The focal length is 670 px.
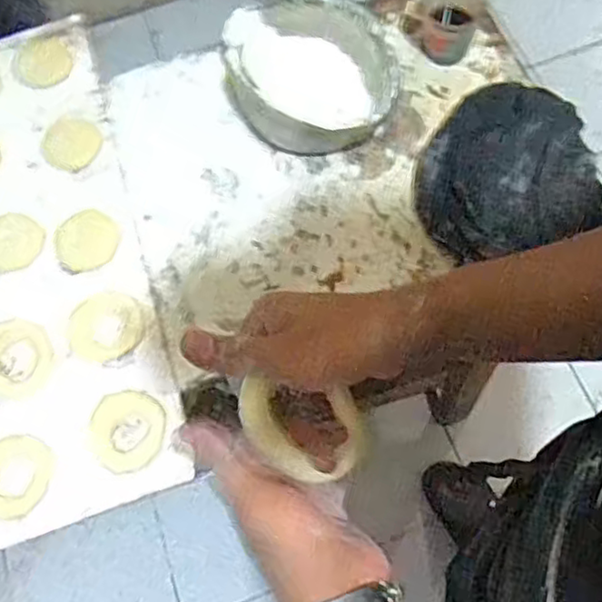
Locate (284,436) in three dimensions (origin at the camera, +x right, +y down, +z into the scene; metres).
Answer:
(-0.009, 0.078, 0.399)

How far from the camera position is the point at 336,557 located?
0.358 meters

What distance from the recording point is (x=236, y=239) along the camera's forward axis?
2.302 ft

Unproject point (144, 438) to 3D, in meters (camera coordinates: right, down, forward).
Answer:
(-0.142, 0.123, 0.627)

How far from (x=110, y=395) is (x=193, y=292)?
0.413ft

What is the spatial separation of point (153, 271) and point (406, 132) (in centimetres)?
31.5

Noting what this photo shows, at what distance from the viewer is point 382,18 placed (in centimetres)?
79.6

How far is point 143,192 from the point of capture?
73.7 cm

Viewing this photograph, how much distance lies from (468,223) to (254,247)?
219mm

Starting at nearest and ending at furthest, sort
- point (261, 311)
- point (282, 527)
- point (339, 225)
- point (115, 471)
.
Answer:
point (282, 527), point (261, 311), point (115, 471), point (339, 225)

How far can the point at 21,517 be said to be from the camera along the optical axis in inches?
24.53

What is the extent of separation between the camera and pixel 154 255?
27.72 inches

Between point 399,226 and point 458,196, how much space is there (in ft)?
0.230

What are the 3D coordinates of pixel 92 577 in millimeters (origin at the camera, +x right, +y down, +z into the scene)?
(-403, 530, 1364)

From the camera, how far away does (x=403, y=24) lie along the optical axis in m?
0.799

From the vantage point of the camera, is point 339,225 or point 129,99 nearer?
point 339,225

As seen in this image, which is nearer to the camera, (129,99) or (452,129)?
(452,129)

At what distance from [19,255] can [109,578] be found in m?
0.878

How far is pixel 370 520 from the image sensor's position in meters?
1.367

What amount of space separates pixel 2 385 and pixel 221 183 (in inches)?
11.66

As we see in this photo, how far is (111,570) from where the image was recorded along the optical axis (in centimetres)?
136.6

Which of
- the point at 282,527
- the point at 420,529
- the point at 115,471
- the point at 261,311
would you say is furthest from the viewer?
the point at 420,529
